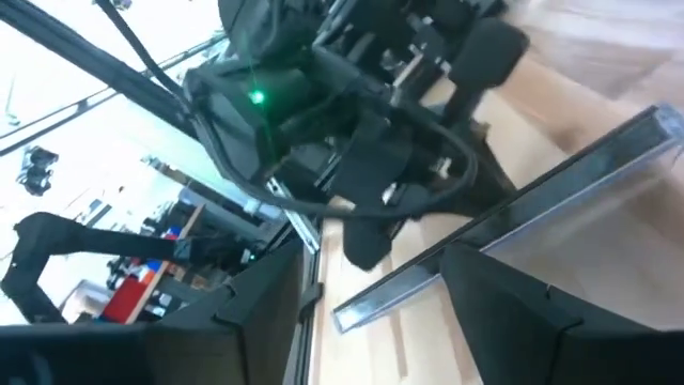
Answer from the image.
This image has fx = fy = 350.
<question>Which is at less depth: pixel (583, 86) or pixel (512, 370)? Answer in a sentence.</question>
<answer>It's pixel (512, 370).</answer>
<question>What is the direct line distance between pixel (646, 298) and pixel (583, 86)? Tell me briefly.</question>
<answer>Around 16.8 cm, point to point.</answer>
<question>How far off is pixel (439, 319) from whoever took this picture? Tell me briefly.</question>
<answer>Approximately 25.1 cm.</answer>
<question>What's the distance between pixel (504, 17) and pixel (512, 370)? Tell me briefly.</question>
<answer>Around 45.9 cm.</answer>
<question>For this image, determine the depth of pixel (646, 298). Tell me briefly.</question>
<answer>15.7 cm, roughly.</answer>
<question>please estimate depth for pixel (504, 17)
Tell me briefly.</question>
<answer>Somewhere near 42.0 cm.</answer>
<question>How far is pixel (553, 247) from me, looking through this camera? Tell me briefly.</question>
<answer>Looks like 20.7 cm.</answer>
